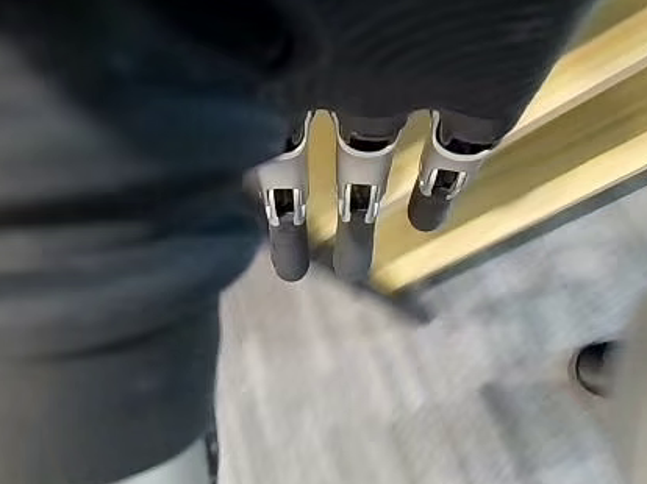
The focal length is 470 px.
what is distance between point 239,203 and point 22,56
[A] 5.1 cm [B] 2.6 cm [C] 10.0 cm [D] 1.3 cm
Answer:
[B]
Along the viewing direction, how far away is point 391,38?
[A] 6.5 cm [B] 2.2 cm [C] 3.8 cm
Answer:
[A]
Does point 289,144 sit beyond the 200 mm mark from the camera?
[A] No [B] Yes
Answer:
[A]
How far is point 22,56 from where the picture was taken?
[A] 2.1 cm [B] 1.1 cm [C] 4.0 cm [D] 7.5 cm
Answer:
[C]
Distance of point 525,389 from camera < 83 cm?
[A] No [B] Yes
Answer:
[B]
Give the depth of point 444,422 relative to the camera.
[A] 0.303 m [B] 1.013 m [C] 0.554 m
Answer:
[C]
